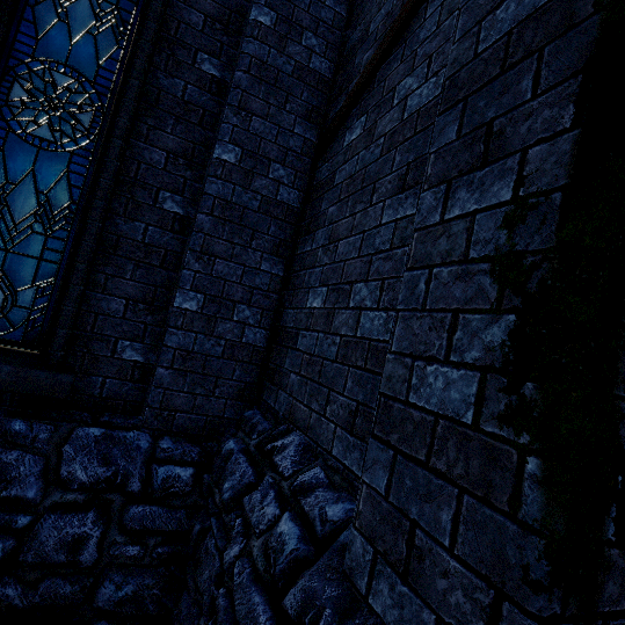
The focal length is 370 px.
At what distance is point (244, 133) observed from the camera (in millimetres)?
3614

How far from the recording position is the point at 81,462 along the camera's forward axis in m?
2.90

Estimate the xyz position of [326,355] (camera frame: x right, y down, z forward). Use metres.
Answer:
(0.10, 0.32, 2.80)

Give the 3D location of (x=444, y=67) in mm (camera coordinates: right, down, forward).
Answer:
(813, -1515, 2312)

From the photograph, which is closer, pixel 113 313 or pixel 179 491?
pixel 179 491

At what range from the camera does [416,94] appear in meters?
2.53

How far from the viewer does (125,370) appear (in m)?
3.47

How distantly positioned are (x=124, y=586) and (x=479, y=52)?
3.89m

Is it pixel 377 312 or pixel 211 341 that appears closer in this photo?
pixel 377 312

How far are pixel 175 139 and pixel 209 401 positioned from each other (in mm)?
2610

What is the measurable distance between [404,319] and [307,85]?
3363mm

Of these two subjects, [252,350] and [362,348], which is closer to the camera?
[362,348]

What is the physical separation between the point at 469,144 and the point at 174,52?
3.48m

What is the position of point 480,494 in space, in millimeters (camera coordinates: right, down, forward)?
(485, 527, 1110)

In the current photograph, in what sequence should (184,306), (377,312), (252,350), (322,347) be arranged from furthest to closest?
(252,350)
(184,306)
(322,347)
(377,312)

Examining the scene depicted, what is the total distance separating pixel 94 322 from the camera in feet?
11.0

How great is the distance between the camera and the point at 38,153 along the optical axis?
11.1ft

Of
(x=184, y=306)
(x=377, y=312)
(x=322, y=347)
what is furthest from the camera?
(x=184, y=306)

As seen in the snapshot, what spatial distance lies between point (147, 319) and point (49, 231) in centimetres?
126

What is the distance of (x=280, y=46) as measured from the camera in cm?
375

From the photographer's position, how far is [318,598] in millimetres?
1540

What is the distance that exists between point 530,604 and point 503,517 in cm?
18

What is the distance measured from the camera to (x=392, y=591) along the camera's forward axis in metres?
1.31
